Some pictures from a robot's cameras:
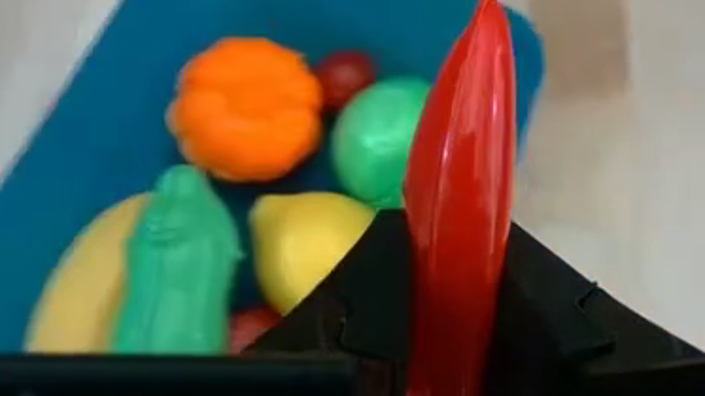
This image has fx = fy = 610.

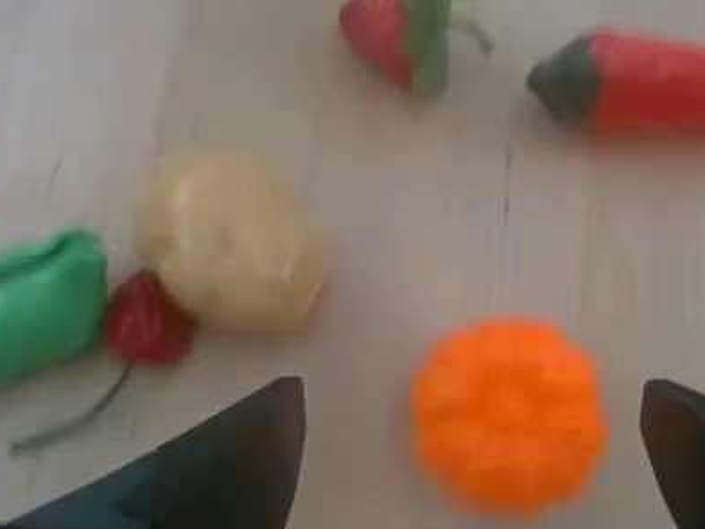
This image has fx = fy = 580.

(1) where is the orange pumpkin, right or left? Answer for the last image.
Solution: Right
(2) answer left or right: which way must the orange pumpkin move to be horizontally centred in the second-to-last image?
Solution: Right
